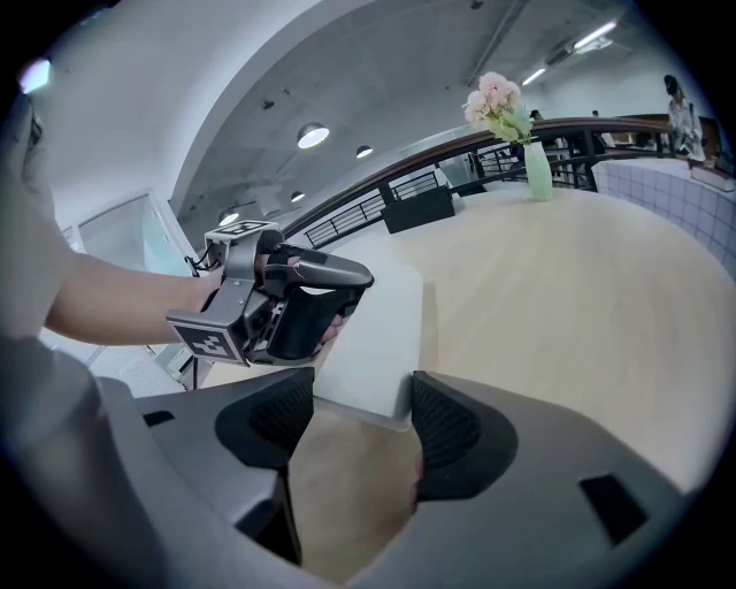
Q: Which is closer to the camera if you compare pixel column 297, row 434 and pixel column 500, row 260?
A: pixel column 297, row 434
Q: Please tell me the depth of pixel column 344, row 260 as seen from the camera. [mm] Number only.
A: 175
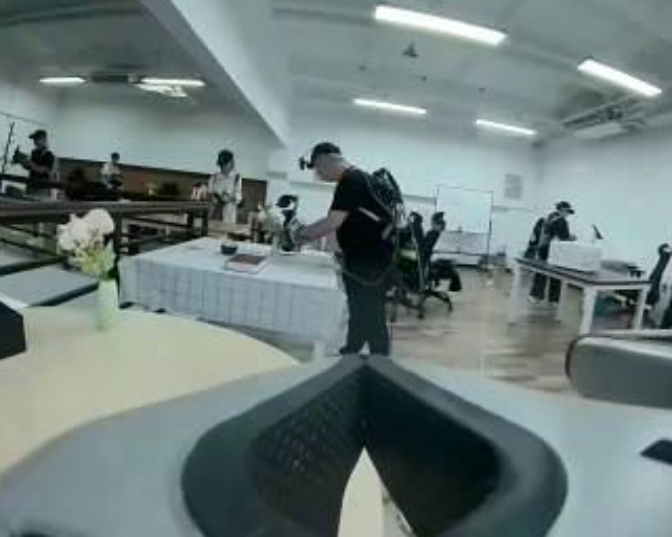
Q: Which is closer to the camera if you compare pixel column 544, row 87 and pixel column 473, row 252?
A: pixel column 544, row 87
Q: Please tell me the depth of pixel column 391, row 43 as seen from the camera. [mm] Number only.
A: 3469
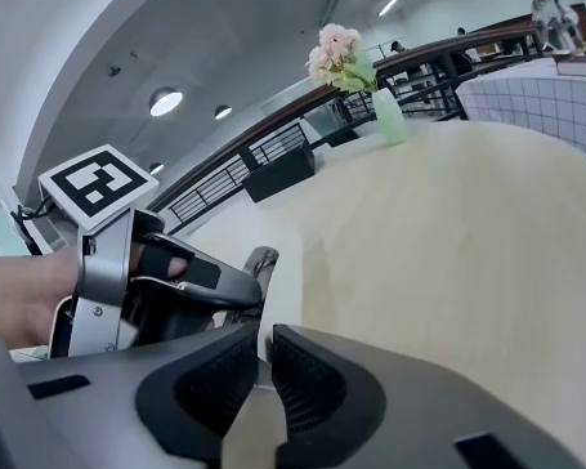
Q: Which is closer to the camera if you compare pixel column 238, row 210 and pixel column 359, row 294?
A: pixel column 359, row 294
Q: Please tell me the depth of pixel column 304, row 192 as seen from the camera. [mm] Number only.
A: 435
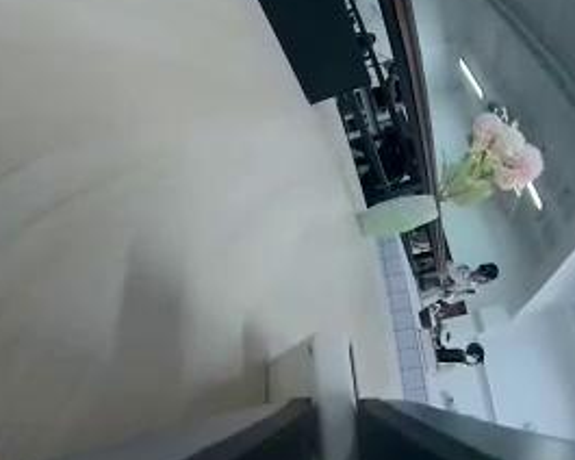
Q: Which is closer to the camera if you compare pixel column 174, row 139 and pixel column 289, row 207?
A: pixel column 174, row 139
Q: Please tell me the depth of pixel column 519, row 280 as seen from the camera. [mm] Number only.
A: 4369
